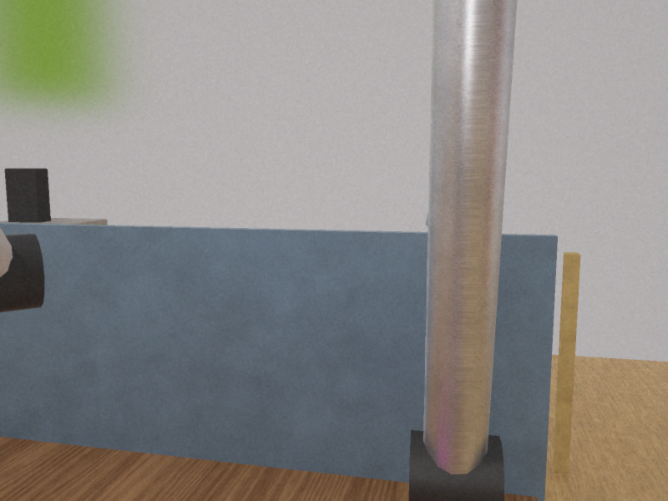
Question: Which is nearer in depth, the spot at (484, 228) or the spot at (40, 405)?
[A] the spot at (484, 228)
[B] the spot at (40, 405)
Answer: A

Question: Need the farther of the spot at (259, 231) and the spot at (445, 1) from the camera.
[A] the spot at (445, 1)
[B] the spot at (259, 231)
Answer: B

Question: Could you estimate how far the spot at (99, 365) is from the camera?
[A] 44.5 centimetres
[B] 156.6 centimetres
[C] 103.0 centimetres
[D] 67.7 centimetres
Answer: C

